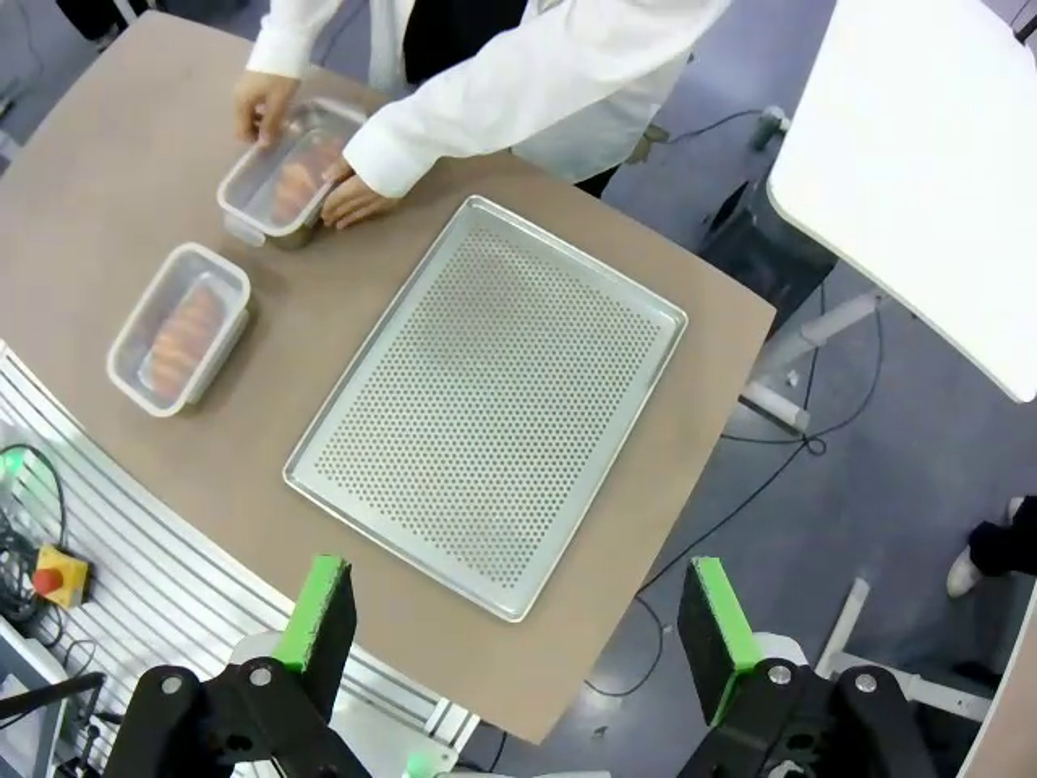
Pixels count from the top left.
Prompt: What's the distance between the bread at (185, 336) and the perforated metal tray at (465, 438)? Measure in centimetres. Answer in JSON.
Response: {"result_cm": 35.2}

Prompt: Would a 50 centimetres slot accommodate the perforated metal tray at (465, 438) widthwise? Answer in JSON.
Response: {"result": true}

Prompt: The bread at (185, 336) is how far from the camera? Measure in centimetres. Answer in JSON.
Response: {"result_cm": 60.7}

